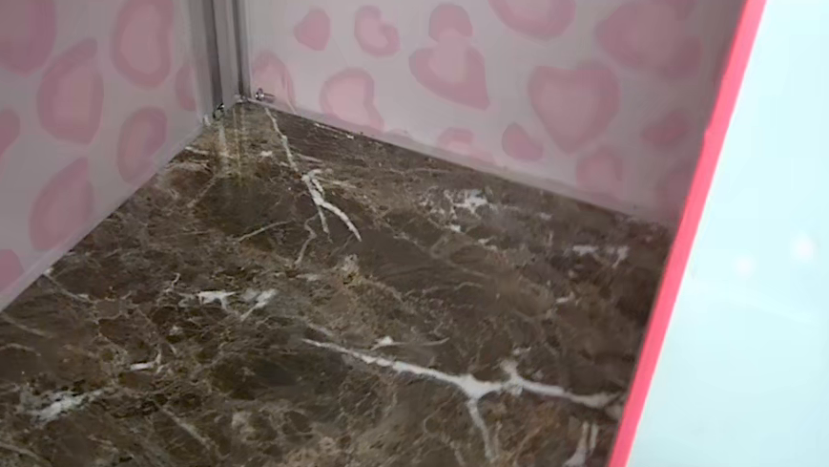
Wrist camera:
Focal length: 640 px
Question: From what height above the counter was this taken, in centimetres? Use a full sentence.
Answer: The camera is 28.8 centimetres above the counter.

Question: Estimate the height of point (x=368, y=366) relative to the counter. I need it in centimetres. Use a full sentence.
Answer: Point (x=368, y=366) is 0.0 centimetres above the counter.

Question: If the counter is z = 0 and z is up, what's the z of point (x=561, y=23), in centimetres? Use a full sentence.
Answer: Measured up from the counter, point (x=561, y=23) is at 11.5 centimetres.

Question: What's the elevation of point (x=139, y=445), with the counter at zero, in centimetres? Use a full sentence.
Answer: Relative to the counter, the height of point (x=139, y=445) is 0.0 centimetres.

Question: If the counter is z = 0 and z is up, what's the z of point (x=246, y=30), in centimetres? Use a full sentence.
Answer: Relative to the counter, the height of point (x=246, y=30) is 4.3 centimetres.

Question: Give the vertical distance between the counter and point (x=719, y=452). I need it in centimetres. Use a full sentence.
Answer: Measured up from the counter, point (x=719, y=452) is at 11.3 centimetres.

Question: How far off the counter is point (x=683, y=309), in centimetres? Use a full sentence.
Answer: Relative to the counter, the height of point (x=683, y=309) is 15.2 centimetres.

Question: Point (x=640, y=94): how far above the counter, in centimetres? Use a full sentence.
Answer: Measured up from the counter, point (x=640, y=94) is at 8.1 centimetres.

